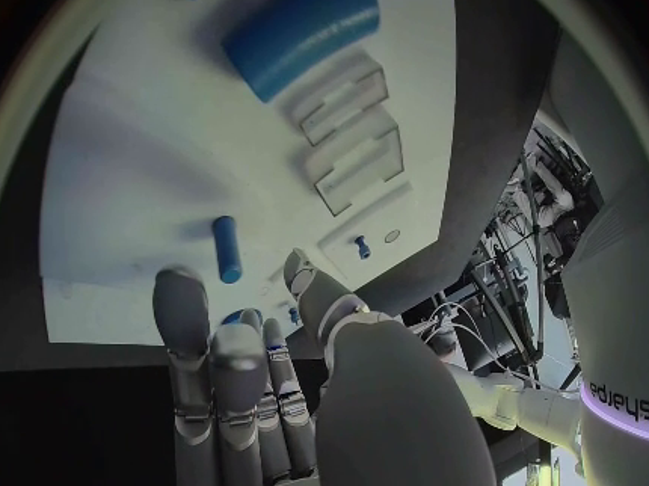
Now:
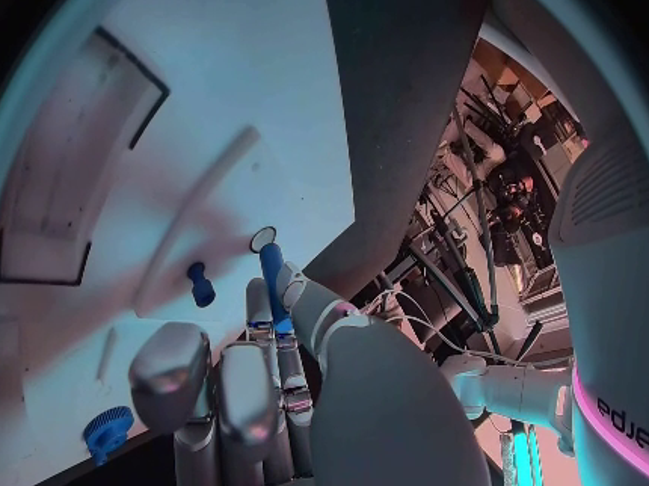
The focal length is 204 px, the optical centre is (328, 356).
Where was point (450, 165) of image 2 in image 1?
[520, 203]
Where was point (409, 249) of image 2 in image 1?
[471, 276]
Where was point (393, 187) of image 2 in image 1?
[464, 223]
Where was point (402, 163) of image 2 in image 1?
[472, 208]
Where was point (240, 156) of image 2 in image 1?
[399, 193]
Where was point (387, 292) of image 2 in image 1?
[443, 313]
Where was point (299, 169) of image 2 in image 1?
[418, 205]
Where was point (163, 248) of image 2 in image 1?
[353, 221]
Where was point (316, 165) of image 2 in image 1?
[426, 204]
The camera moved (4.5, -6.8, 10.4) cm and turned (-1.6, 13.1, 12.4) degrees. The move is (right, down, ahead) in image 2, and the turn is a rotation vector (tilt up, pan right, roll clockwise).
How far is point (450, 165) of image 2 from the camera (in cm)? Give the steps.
Same point in image 1: (520, 203)
Lens distortion: too large to triangulate
Depth: about 166.5 cm
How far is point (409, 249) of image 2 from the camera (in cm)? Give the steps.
Same point in image 1: (471, 276)
Lens distortion: too large to triangulate
Depth: about 54.7 cm
